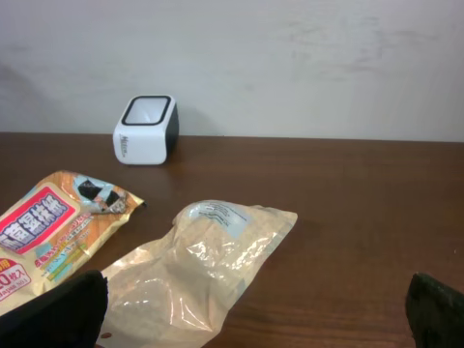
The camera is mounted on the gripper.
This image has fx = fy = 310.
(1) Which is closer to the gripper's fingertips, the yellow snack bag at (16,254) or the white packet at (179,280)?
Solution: white packet
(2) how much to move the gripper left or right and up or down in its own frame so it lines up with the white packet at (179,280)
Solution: 71 mm to the left / 139 mm down
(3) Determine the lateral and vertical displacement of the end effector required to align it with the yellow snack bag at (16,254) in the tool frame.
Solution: 226 mm to the left / 121 mm down
